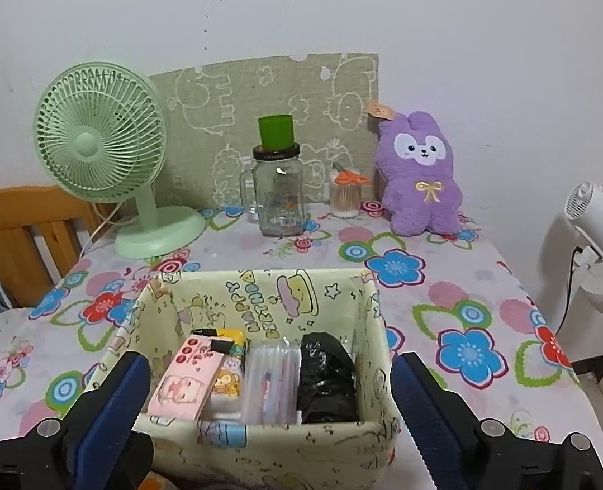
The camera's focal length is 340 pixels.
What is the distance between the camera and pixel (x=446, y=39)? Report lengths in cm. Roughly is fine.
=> Roughly 51 cm from the viewpoint.
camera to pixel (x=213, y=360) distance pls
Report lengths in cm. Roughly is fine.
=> The camera is 25 cm from pixel (x=213, y=360).
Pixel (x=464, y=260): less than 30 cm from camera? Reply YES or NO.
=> NO
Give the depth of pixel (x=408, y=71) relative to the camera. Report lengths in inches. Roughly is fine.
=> Estimated at 21 in.
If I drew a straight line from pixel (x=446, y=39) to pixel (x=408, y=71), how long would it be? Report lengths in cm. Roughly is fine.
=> Close to 11 cm.
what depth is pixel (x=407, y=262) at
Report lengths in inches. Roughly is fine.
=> The camera is 18 in from pixel (x=407, y=262).
